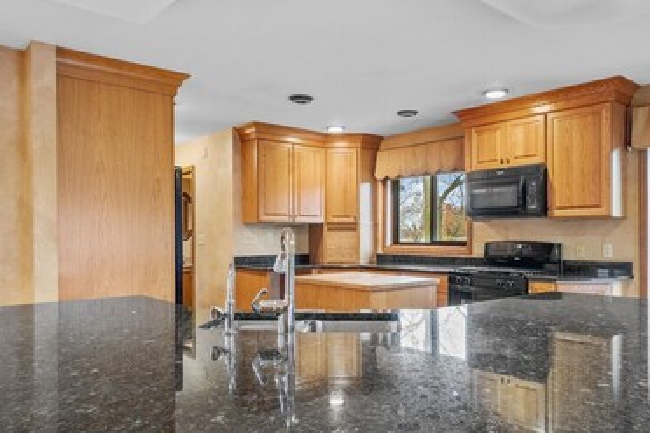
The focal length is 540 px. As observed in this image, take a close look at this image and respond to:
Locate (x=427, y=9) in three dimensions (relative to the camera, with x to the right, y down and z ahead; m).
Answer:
(0.50, -1.00, 2.65)

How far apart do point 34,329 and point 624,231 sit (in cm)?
392

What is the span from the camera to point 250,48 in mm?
3228

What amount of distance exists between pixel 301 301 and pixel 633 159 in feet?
8.89

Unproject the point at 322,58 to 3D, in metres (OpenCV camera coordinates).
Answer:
(-0.01, -0.98, 3.42)

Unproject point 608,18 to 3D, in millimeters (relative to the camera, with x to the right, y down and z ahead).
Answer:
(1251, -869, 2347)

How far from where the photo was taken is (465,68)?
3.59 m

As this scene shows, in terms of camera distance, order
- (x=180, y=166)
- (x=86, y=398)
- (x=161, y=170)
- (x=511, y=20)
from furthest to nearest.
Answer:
(x=180, y=166)
(x=161, y=170)
(x=511, y=20)
(x=86, y=398)

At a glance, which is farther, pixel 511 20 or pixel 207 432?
pixel 511 20

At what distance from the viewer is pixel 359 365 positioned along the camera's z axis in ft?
3.58

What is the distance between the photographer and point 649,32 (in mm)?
2929

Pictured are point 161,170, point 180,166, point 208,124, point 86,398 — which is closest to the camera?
point 86,398

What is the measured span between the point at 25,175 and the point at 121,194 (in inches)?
20.9

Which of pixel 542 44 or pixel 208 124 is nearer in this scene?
pixel 542 44

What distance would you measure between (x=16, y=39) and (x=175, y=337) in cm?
252

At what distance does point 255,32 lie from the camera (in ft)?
9.77

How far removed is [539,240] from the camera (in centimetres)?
451

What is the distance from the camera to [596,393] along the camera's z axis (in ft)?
2.81

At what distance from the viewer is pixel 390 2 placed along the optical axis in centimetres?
257

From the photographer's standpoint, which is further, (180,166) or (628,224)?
(180,166)

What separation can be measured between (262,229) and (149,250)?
2224 mm

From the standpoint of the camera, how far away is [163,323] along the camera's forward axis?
1644 mm

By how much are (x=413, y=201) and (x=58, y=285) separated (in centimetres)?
372
